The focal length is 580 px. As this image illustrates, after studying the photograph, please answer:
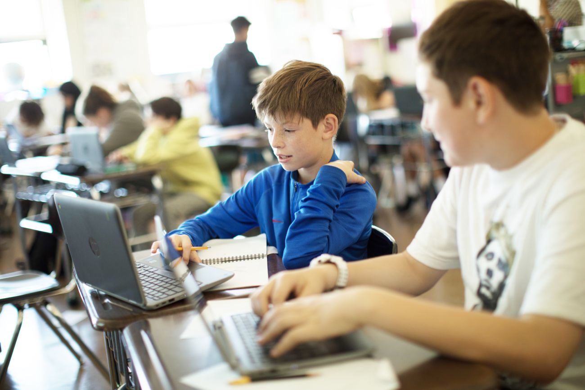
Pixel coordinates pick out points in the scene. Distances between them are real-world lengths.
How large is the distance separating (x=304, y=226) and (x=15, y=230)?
186 inches

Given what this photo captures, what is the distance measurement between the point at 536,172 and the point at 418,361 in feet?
1.00

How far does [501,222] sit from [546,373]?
0.23m

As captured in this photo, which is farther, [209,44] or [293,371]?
[209,44]

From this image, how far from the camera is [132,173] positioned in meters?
3.21

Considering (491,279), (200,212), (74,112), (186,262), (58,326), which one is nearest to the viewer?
(491,279)

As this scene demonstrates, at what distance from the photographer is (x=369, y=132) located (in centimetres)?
500

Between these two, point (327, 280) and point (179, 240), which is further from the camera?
point (179, 240)

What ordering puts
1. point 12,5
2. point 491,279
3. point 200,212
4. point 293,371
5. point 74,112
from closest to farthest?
point 293,371, point 491,279, point 200,212, point 74,112, point 12,5

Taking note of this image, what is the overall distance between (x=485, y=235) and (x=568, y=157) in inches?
6.8

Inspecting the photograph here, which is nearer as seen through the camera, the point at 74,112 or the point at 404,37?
the point at 74,112

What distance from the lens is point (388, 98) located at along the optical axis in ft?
17.6

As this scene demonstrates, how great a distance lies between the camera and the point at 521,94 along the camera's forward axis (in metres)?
0.78

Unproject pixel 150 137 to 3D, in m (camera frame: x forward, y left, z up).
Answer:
(3.66, 0.89, 0.36)

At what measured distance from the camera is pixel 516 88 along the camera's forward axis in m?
0.77

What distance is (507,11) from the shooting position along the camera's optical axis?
0.78m

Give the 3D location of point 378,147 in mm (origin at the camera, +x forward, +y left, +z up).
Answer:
(4902, -720, 400)

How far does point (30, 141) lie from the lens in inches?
221

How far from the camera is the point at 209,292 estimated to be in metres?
1.07

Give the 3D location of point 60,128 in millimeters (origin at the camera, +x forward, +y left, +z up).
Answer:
(6059, 2402, 686)

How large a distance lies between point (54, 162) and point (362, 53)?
17.0 feet

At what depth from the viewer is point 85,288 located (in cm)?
117

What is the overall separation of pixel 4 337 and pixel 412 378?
263 centimetres
